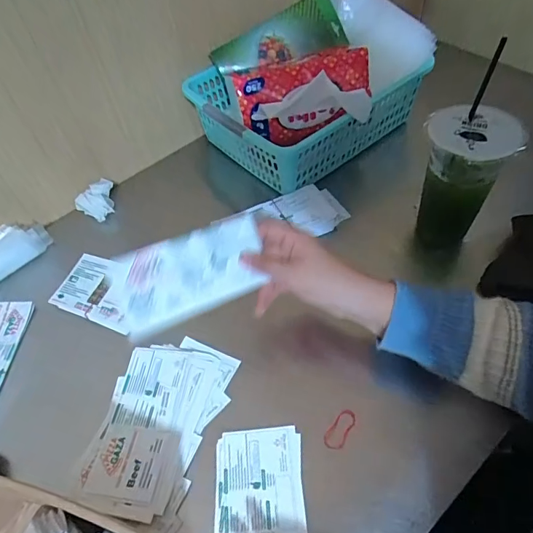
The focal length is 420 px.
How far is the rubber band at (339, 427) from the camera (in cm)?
41.3
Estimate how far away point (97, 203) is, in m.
0.59
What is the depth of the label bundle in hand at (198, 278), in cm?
41.2
